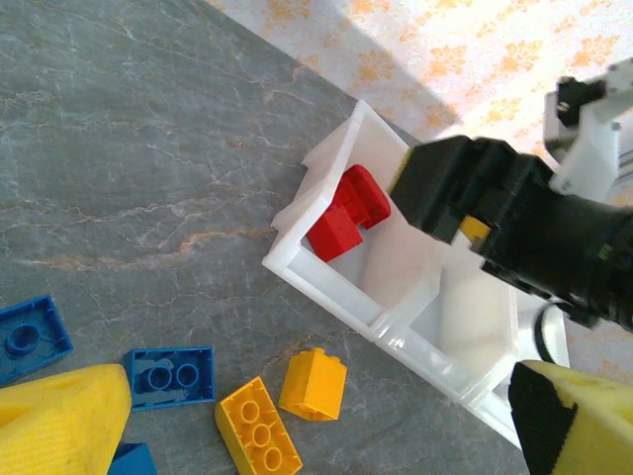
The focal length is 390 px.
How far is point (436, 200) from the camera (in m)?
0.224
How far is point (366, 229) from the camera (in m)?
0.412
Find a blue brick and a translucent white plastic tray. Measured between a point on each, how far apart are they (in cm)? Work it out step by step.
Blue brick: at (168, 376), depth ≈ 22.1 cm
Translucent white plastic tray: at (416, 294), depth ≈ 31.6 cm
Gap across the image ≈ 17.1 cm
Depth gap = 31.6 - 22.1 = 9.5 cm
Straight-line distance = sqrt(gap across the image^2 + depth gap^2) = sqrt(17.1^2 + 9.5^2) = 19.6 cm
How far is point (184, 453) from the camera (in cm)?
23.0
